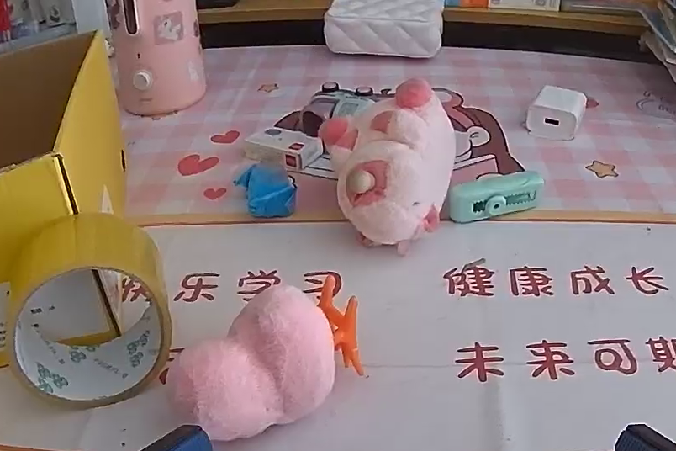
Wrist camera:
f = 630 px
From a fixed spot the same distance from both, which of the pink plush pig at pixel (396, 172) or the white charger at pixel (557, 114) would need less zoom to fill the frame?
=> The pink plush pig
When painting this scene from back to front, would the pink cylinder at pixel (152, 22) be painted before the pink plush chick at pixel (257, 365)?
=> Yes
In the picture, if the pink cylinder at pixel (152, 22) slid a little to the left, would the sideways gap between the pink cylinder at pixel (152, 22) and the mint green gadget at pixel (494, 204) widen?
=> Yes
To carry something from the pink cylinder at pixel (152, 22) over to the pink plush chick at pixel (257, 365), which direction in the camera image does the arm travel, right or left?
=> Right
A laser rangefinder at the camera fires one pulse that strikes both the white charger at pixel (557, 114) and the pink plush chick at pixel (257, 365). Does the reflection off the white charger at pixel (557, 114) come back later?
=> Yes
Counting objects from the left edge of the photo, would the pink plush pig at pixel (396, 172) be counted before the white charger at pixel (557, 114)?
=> Yes
